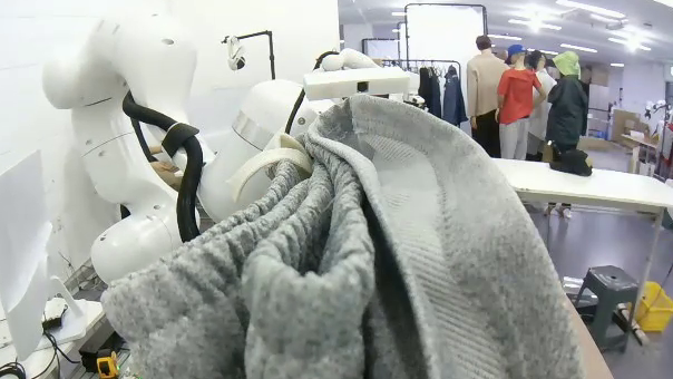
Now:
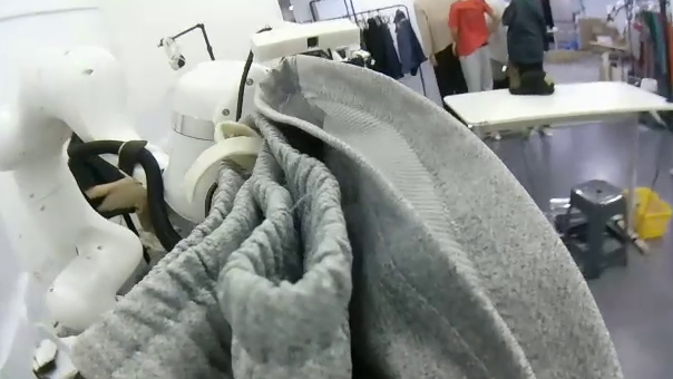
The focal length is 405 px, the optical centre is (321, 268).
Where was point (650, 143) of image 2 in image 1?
[664, 241]
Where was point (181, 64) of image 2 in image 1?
[240, 65]
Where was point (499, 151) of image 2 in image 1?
hidden
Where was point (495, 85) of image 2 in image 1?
[527, 158]
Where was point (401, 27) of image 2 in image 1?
[451, 83]
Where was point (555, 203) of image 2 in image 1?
[567, 281]
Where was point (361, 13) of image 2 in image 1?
[415, 61]
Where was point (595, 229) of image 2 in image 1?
[603, 312]
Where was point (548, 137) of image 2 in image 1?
[567, 219]
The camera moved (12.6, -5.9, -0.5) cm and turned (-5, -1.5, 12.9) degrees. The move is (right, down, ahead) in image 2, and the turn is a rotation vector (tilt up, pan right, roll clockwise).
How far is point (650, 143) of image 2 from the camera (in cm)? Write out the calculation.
Match in image 1: (664, 241)
Lens distortion: too large to triangulate
Depth ≈ 275.3 cm
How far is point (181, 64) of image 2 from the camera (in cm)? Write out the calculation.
Match in image 1: (240, 65)
Lens distortion: too large to triangulate
Depth ≈ 221.0 cm
